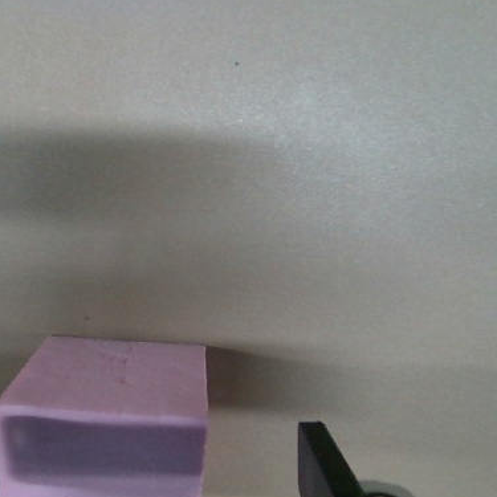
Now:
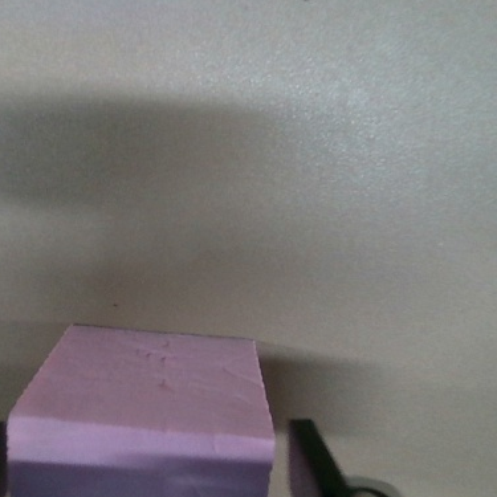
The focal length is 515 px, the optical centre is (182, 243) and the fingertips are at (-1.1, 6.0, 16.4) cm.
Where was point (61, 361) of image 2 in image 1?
[39, 364]
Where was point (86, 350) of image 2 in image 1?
[61, 355]
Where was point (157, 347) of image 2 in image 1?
[120, 352]
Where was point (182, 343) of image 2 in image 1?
[142, 349]
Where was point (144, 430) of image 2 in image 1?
[103, 413]
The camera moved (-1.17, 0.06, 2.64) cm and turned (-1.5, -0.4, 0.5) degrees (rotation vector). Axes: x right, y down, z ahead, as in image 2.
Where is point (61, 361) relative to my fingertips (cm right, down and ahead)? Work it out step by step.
Match in image 1: (39, 364)
Lens distortion: small
Without the rotation = (39, 364) rotated by (1.5, 0.4, -0.5) degrees = (45, 351)
Shift in x = 45 − 61 = -16 px
Pixels from centre = 45 − 182 = -137 px
Depth = (focal length × move right − pixels from centre × move ahead) ÷ shift = (515 × (-1.17) − (-137) × 2.64) ÷ (-16) = (-602.55 − (-361.68)) ÷ (-16) = -240.87 ÷ (-16) = 15.1 cm
Right of the camera = (x − centre x) × depth ÷ focal length = (61 − 182) × 15.1 ÷ 515 = -3.5 cm
Down from the camera = (y − centre y) × depth ÷ focal length = (361 − 243) × 15.1 ÷ 515 = 3.5 cm
From the fingertips = (right, down, depth) − fingertips = (-3.5, 3.5, 15.1) − (-1.1, 6.0, 16.4) = (-2.4, -2.5, -1.3) cm
Would the fingertips close on that exact spot? no
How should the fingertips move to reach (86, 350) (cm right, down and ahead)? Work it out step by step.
Match in image 1: (61, 355)
Lens distortion: small
Without the rotation = (61, 355) rotated by (1.5, 0.4, -0.5) degrees = (66, 342)
Shift in x = 66 − 86 = -20 px
Pixels from centre = 66 − 182 = -116 px
Depth = (focal length × move right − pixels from centre × move ahead) ÷ shift = (515 × (-1.17) − (-116) × 2.64) ÷ (-20) = (-602.55 − (-306.24)) ÷ (-20) = -296.31 ÷ (-20) = 14.8 cm
Right of the camera = (x − centre x) × depth ÷ focal length = (86 − 182) × 14.8 ÷ 515 = -2.8 cm
Down from the camera = (y − centre y) × depth ÷ focal length = (350 − 243) × 14.8 ÷ 515 = 3.1 cm
From the fingertips = (right, down, depth) − fingertips = (-2.8, 3.1, 14.8) − (-1.1, 6.0, 16.4) = (-1.7, -2.9, -1.6) cm
Would the fingertips close on that exact spot? no
